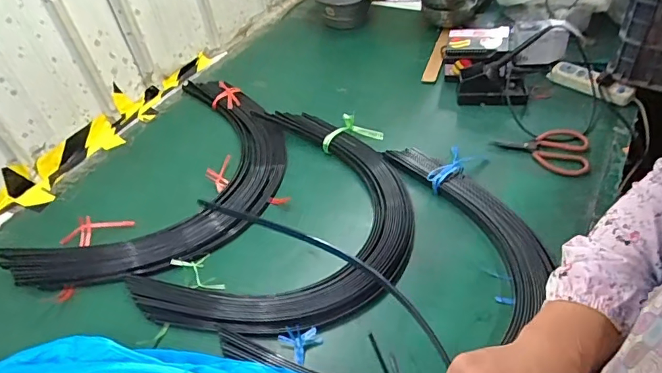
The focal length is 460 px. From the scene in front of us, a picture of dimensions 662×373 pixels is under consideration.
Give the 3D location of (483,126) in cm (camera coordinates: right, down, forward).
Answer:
(30.5, -11.9, 92.3)

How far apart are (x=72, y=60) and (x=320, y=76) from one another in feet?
1.631

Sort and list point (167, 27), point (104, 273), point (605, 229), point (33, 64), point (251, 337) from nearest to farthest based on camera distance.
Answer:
point (605, 229), point (251, 337), point (104, 273), point (33, 64), point (167, 27)

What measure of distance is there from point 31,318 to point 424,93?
841 mm

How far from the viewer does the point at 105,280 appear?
0.770 metres

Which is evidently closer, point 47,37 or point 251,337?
point 251,337

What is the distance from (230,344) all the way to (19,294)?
14.86 inches

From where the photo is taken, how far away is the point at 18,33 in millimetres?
807

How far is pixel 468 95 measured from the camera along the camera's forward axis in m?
0.952

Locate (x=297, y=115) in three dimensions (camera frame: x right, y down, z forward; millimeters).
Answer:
(-70, -147, 959)

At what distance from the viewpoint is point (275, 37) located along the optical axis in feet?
3.780

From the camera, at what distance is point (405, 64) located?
102.9 centimetres

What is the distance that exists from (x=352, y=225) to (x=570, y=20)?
26.00 inches

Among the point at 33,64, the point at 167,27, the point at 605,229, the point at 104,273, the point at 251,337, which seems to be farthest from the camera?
the point at 167,27

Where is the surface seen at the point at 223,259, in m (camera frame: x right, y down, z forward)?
(-0.182, 0.124, 0.781)

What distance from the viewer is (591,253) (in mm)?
379

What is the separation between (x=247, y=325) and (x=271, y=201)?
9.92 inches

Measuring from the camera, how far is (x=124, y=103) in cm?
103.0

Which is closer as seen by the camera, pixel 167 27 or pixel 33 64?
pixel 33 64

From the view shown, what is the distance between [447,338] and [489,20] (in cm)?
84.3

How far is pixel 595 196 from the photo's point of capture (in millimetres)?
786

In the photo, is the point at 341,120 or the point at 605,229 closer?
the point at 605,229

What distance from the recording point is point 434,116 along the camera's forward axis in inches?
37.96
